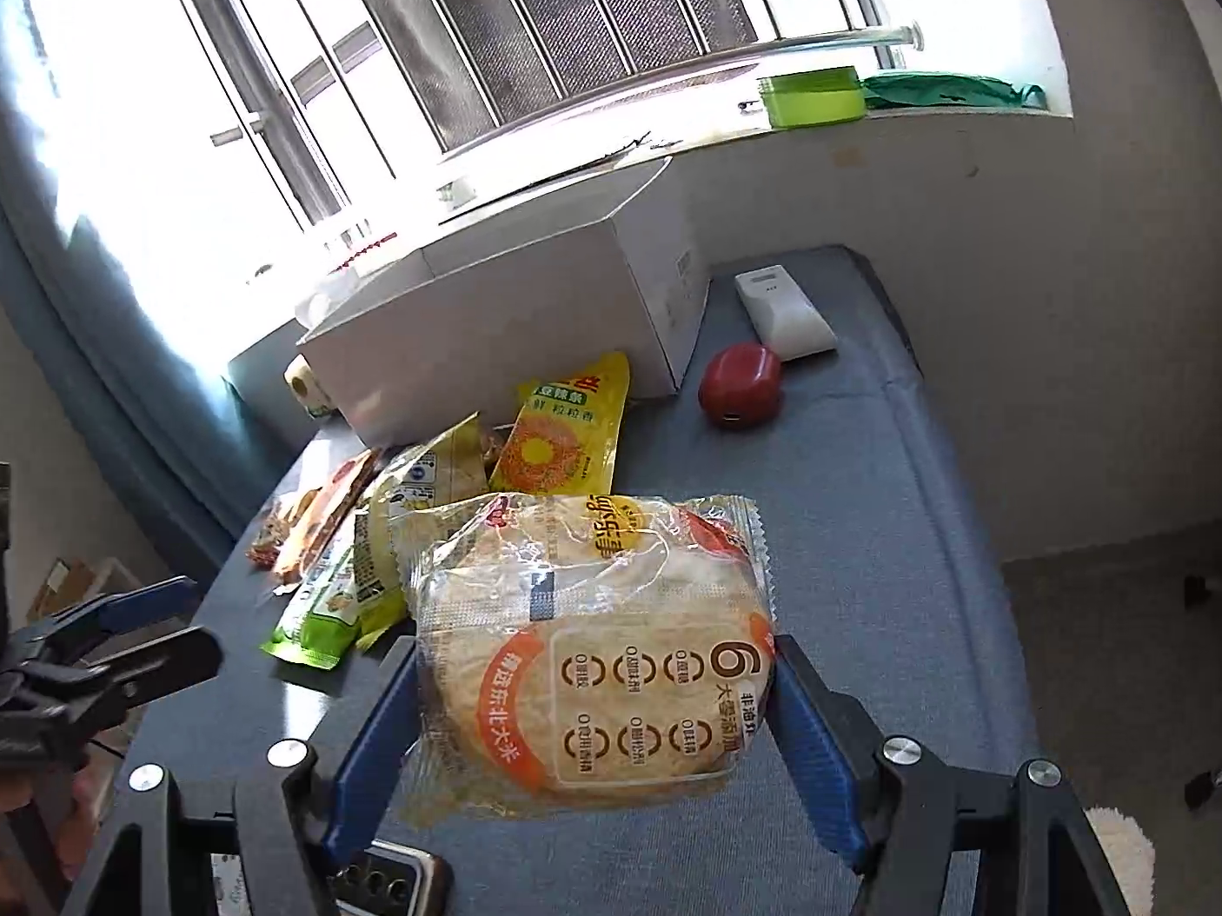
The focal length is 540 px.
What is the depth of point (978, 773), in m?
0.062
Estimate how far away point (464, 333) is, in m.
0.329
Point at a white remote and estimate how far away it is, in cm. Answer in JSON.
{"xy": [786, 321], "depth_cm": 30.2}
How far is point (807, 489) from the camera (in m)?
0.237
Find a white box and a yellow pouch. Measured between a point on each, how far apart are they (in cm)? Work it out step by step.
White box: at (554, 278), depth ≈ 28.7 cm
Yellow pouch: at (564, 439), depth ≈ 29.2 cm
Offset in the image plane ≈ 9.4 cm
Depth offset = 29.2 - 28.7 = 0.5 cm
Total distance = √(offset in the image plane² + depth offset²) = √(9.4² + 0.5²) = 9.4 cm
